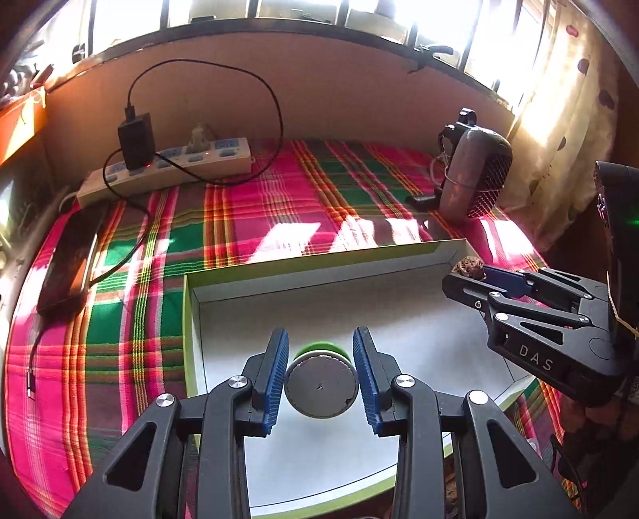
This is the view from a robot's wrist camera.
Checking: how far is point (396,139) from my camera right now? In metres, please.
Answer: 0.445 m
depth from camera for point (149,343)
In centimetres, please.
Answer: 13.4 cm
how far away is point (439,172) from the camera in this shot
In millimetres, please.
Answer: 406 mm
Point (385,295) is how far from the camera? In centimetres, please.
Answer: 19.3 cm
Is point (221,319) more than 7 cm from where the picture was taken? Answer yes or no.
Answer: Yes
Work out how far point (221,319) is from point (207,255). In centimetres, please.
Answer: 6.5 cm
